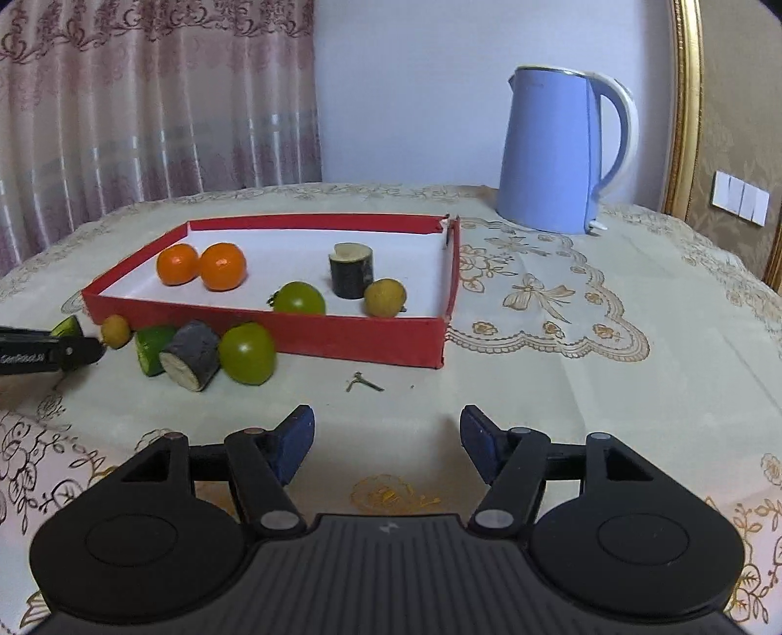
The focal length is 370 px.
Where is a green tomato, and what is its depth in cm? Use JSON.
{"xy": [247, 353], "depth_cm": 19.6}
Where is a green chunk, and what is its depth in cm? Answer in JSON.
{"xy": [153, 348], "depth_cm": 19.9}
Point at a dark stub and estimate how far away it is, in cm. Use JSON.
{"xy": [192, 355], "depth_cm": 18.8}
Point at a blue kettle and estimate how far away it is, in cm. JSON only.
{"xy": [562, 152], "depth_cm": 40.2}
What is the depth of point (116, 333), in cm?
22.8
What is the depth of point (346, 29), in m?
1.009
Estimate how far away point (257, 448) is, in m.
0.083
